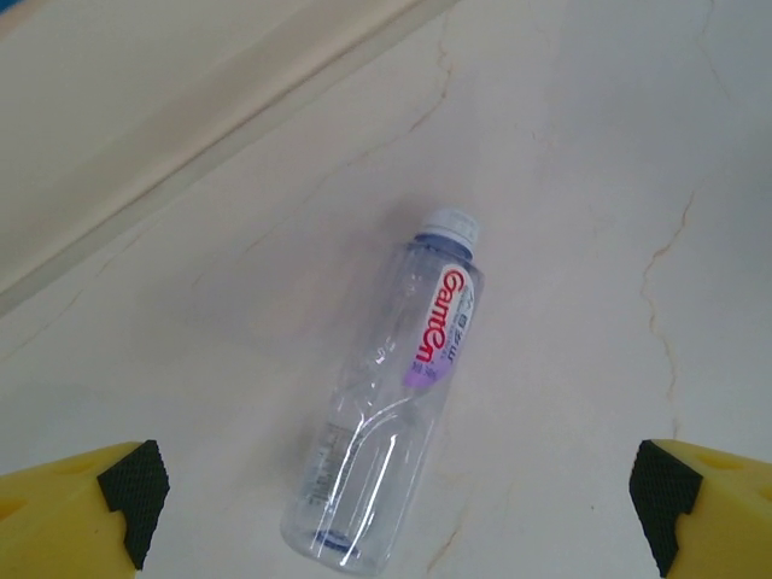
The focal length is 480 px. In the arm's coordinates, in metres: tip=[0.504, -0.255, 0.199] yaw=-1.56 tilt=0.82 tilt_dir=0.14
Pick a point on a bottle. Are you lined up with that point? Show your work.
Bottle: at (341, 521)
Where the gripper would land if lowered vertically: (441, 465)
Error right in the image: about -0.046 m
Error up in the image: about -0.025 m
Image right, in the arm's axes = (cos(yaw), sin(yaw)) = (cos(-1.56), sin(-1.56)) = (0.011, -1.000)
Image up, in the arm's axes = (-sin(yaw), cos(yaw)) = (1.000, 0.011)
Move = error right * image right + error up * image up = -0.046 * (0.011, -1.000) + (-0.025) * (1.000, 0.011) = (-0.026, 0.046) m
New position = tip + move = (0.504, -0.255) + (-0.026, 0.046) = (0.478, -0.209) m
Distance to move = sqrt((-0.026)^2 + 0.046^2) = 0.053 m
Lined up (within 0.02 m)? 0.053 >= 0.02, so no
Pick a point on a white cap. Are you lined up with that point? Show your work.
White cap: at (451, 223)
Where the gripper would land if lowered vertically: (441, 465)
Error right in the image: about 0.013 m
Error up in the image: about 0.119 m
Image right, in the arm's axes = (cos(yaw), sin(yaw)) = (cos(-1.56), sin(-1.56)) = (0.011, -1.000)
Image up, in the arm's axes = (-sin(yaw), cos(yaw)) = (1.000, 0.011)
Move = error right * image right + error up * image up = 0.013 * (0.011, -1.000) + 0.119 * (1.000, 0.011) = (0.119, -0.012) m
New position = tip + move = (0.504, -0.255) + (0.119, -0.012) = (0.623, -0.267) m
Distance to move = sqrt(0.119^2 + (-0.012)^2) = 0.120 m
Lined up (within 0.02 m)? 0.120 >= 0.02, so no
